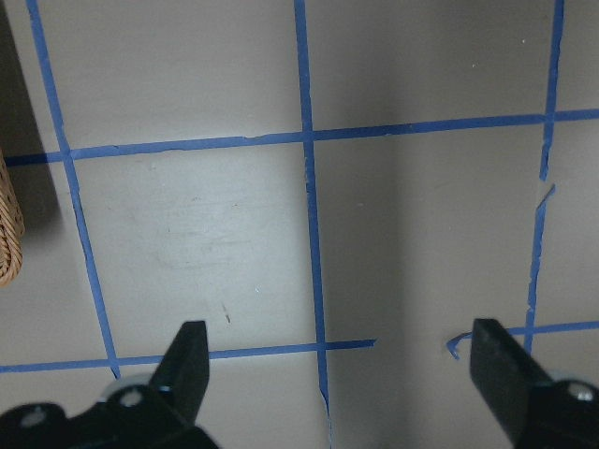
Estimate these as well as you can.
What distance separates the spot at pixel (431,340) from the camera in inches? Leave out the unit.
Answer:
19.8
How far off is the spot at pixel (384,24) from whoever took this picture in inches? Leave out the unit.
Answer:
15.9
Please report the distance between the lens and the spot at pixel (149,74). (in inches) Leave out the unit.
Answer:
16.2
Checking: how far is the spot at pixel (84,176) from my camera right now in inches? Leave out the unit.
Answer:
17.2
